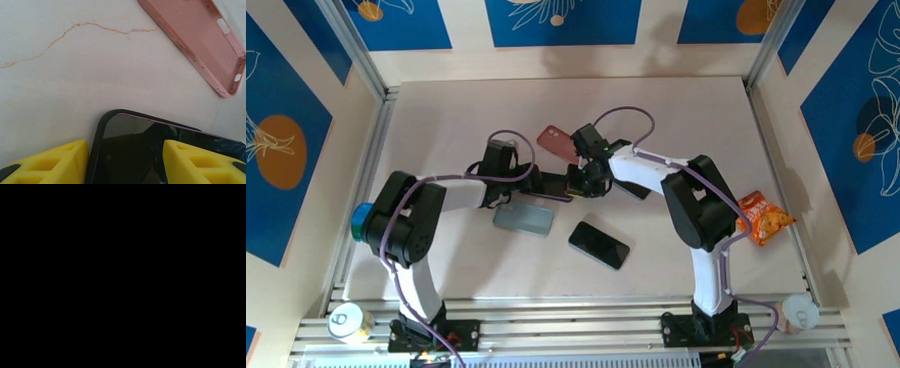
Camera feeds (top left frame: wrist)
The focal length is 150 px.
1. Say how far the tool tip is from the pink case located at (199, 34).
0.142 meters.
